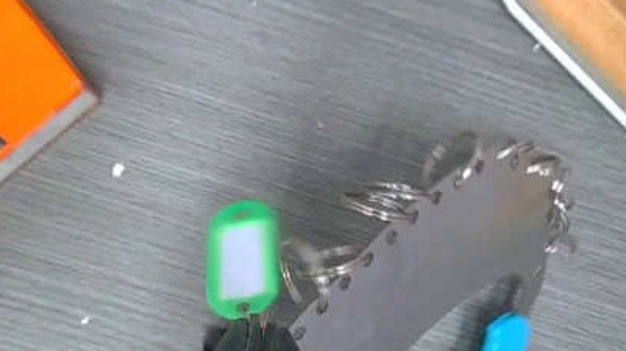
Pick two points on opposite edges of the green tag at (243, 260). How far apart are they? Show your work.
Actual size ≈ 2.2 cm
Edges: (208, 260), (278, 260)
Apparent size = 278 − 208 = 70 px
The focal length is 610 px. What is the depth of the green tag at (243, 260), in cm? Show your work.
Depth = focal length × actual size / apparent size = 610 × 2.2 / 70 = 19.2 cm
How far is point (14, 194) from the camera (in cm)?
24.1
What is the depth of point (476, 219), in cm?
21.6
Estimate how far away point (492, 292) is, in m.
0.248
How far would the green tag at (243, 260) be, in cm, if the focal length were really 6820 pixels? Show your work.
Depth = focal length × actual size / apparent size = 6820 × 2.2 / 70 = 214.3 cm
